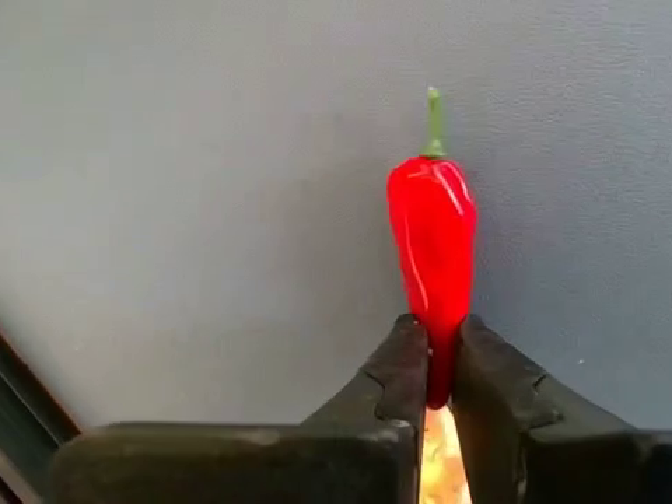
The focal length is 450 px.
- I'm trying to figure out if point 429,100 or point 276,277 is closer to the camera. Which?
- I'd say point 429,100.
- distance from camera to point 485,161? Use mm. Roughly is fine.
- 96 mm or so.
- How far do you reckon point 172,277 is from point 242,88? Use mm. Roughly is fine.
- Roughly 54 mm.
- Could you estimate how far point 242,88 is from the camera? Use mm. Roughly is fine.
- Somewhere near 105 mm.
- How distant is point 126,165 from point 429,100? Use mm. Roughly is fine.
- 77 mm
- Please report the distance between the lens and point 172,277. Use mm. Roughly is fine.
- 126 mm.
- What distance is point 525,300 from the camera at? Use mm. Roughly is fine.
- Looks like 102 mm.
